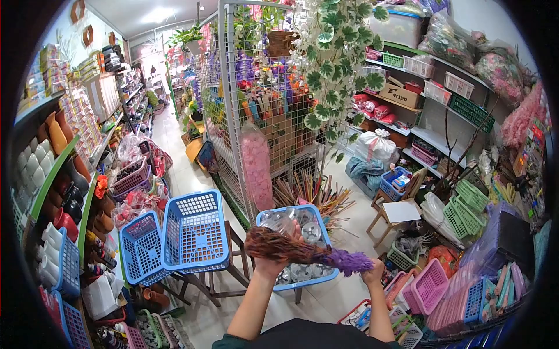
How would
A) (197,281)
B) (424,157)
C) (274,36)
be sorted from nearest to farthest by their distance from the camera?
(274,36) < (197,281) < (424,157)

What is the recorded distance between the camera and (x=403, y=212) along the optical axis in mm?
1247

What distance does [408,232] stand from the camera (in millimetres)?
1268

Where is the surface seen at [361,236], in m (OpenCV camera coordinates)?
(0.798, 0.648, 1.615)

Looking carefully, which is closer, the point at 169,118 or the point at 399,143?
the point at 399,143

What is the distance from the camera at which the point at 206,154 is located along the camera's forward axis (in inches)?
66.46

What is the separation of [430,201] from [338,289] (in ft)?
3.600

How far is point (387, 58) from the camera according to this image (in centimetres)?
152.6

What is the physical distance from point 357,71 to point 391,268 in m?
1.557

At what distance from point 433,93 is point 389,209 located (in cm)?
133.0

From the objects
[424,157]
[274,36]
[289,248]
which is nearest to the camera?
[289,248]

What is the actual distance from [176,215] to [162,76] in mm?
6907

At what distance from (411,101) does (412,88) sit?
0.177 metres

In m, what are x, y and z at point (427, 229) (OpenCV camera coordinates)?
(1.448, 0.571, 1.295)

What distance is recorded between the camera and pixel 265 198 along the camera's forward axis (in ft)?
3.560

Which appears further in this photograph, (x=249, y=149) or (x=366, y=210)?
(x=366, y=210)

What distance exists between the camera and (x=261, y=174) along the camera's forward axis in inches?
39.15

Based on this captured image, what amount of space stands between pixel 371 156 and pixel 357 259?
1931 millimetres

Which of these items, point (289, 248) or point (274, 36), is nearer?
point (289, 248)

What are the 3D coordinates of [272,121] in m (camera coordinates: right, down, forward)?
(-0.062, -0.304, 1.014)

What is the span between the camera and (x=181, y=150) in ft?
9.944

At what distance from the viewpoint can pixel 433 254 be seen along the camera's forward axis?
1.010 m

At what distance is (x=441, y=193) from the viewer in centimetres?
155.3
